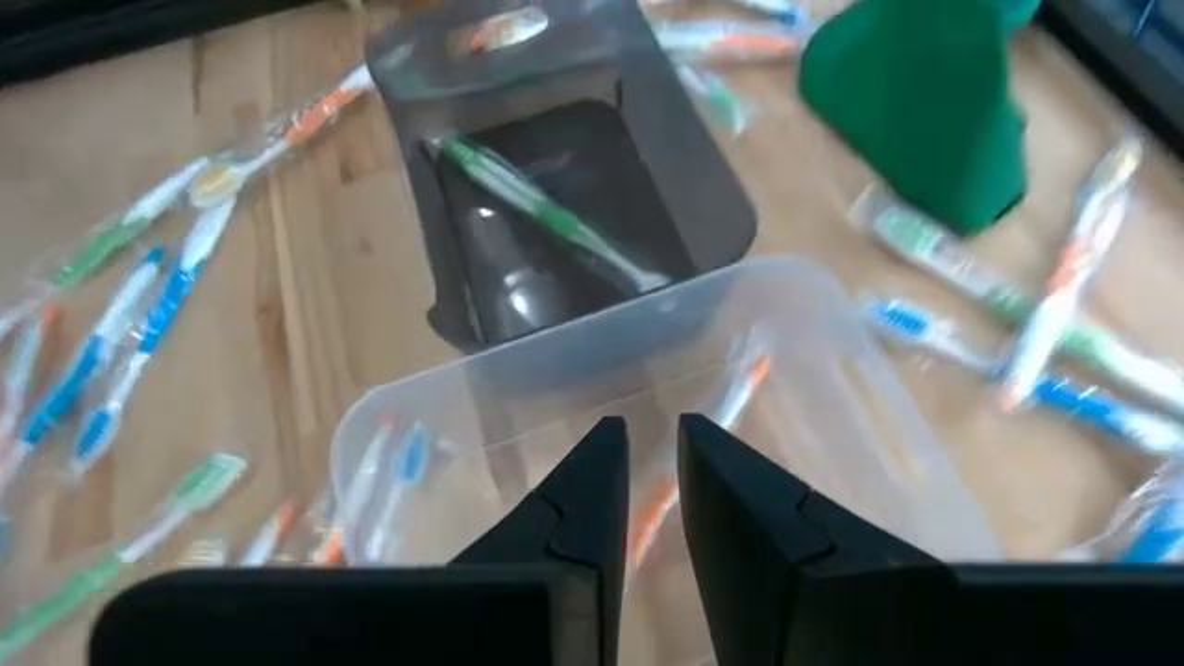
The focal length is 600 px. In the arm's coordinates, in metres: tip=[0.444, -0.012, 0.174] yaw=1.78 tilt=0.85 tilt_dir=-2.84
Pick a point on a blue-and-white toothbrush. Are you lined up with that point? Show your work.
Blue-and-white toothbrush: at (100, 426)
Going straight down, the gripper lands at: (673, 560)
Offset right in the picture ≈ -0.283 m
Offset up in the picture ≈ 0.064 m
Picture right, in the arm's axes = (cos(yaw), sin(yaw)) = (cos(1.78), sin(1.78)) = (-0.208, 0.978)
Picture up, in the arm's axes = (-sin(yaw), cos(yaw)) = (-0.978, -0.208)
Move = offset right * picture right + offset up * picture up = -0.283 * (-0.208, 0.978) + 0.064 * (-0.978, -0.208) = (-0.004, -0.290) m
Goal = tip + move = (0.444, -0.012) + (-0.004, -0.290) = (0.440, -0.302) m
Distance to move = sqrt((-0.004)^2 + (-0.290)^2) = 0.290 m
Lined up (within 0.02 m)? 0.290 >= 0.02, so no
